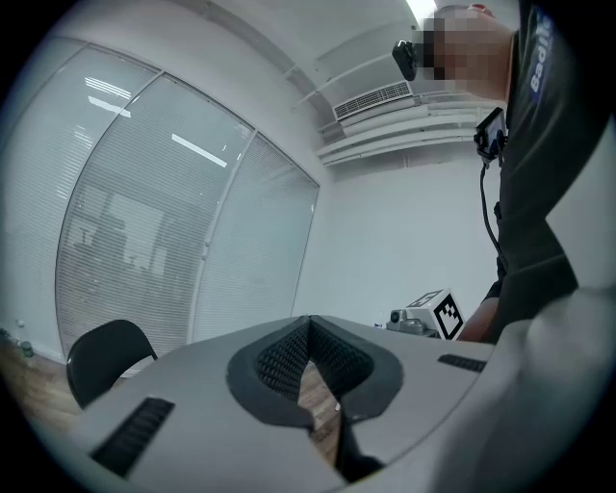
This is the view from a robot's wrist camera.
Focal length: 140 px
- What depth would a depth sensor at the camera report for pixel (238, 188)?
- 1.18 m.
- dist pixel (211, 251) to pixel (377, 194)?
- 1.98 m.
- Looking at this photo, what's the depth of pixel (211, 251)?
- 1.04 m.
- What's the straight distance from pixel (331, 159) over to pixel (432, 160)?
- 1.40 m.
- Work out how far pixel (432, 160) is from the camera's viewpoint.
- 1.39 m.
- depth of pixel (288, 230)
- 1.63 m.
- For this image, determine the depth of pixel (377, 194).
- 1.75 m.
